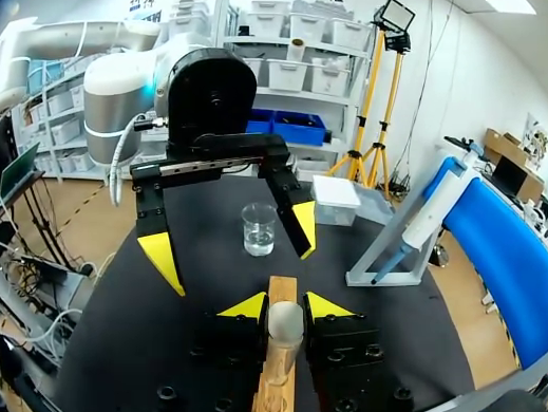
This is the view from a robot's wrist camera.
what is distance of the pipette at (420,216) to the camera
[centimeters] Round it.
I'd say 22 cm.

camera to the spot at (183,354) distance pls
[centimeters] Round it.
The spot at (183,354) sits about 25 cm away.

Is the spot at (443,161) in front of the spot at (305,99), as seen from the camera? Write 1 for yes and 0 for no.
1

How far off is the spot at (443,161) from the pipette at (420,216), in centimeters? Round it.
Around 9 cm, point to point.

